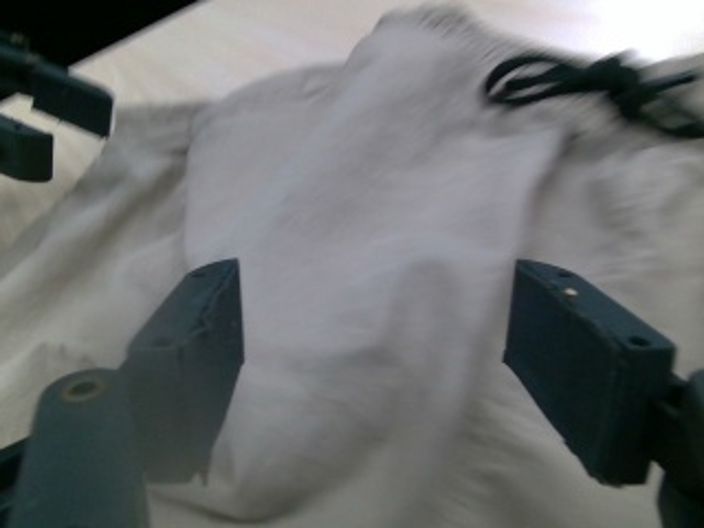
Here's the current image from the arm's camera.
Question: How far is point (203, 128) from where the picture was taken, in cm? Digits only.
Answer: 28.6

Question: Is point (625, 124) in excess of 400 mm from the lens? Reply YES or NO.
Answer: NO.

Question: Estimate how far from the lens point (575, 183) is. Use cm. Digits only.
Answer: 22.0

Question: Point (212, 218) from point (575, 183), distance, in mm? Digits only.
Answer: 171

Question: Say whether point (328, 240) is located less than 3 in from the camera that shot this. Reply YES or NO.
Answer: NO.

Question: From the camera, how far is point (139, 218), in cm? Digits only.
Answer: 25.6

